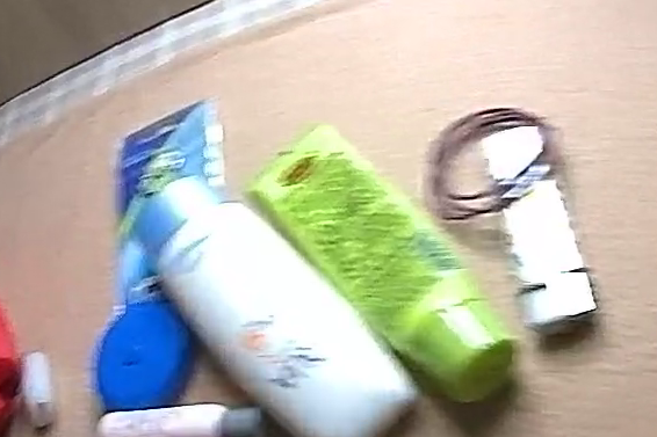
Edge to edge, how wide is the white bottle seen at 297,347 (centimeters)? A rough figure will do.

Roughly 5 centimeters

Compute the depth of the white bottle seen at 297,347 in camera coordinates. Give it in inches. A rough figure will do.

Roughly 10 inches

